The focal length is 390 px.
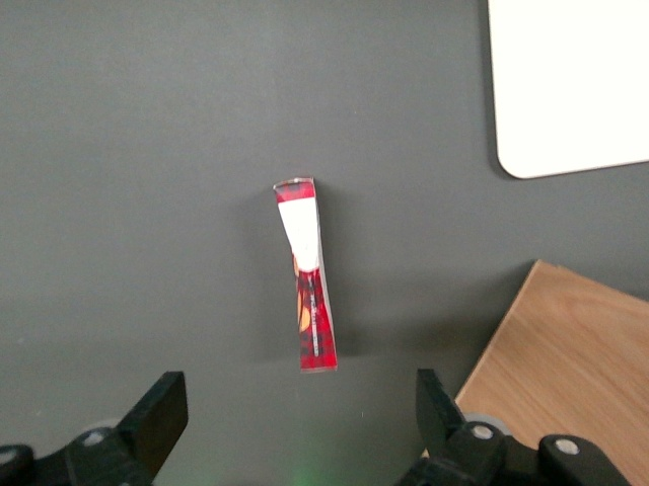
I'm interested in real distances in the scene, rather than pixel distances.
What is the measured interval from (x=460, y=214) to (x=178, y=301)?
390 mm

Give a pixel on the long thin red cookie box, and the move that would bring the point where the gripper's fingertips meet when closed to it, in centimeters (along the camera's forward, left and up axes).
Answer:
[307, 282], offset (24.6, 0.8, 1.6)

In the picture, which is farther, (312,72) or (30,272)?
(30,272)

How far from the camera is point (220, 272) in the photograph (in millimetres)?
521

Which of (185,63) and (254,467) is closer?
(185,63)

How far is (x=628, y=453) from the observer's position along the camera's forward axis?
0.998 feet

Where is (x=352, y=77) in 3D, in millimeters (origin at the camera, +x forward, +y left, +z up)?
(471, -30, 206)

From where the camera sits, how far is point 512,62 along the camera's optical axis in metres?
0.464

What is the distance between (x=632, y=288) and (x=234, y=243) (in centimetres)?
53.1

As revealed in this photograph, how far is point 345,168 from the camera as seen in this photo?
1.617ft

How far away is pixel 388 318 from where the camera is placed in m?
0.532

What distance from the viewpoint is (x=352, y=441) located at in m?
0.572

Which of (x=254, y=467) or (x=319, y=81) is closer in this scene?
(x=319, y=81)

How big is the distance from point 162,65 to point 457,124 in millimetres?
364

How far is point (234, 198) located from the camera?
19.73 inches

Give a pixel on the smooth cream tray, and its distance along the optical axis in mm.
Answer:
[567,81], 468 mm

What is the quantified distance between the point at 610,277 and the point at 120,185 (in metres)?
0.652

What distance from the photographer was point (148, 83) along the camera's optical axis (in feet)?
1.555

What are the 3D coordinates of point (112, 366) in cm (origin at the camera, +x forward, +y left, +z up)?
(55.0, 30.3, -16.6)
